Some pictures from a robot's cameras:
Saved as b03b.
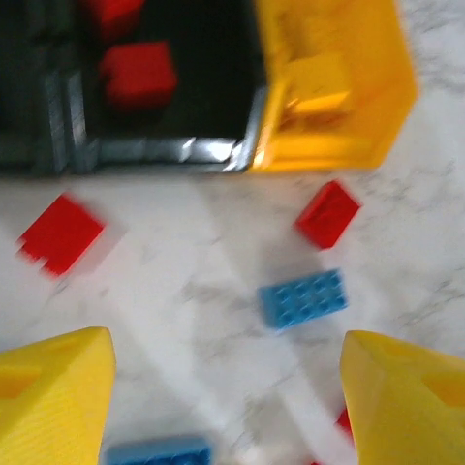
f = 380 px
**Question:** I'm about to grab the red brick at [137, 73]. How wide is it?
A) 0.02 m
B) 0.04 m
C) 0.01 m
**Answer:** B)

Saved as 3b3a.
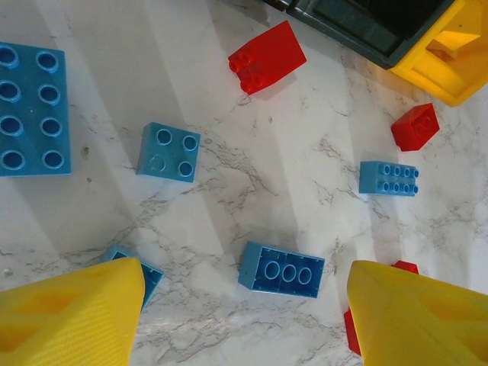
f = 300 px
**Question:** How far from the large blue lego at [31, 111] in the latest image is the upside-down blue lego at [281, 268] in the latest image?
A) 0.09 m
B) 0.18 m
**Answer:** B)

